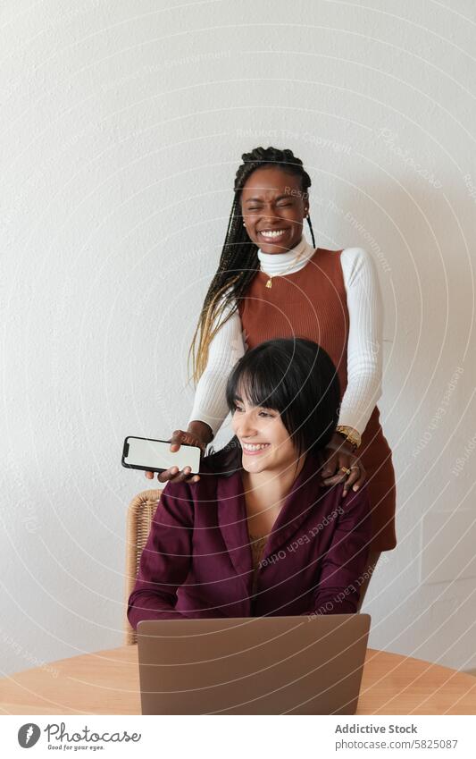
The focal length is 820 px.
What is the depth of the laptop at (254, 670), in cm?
85.1
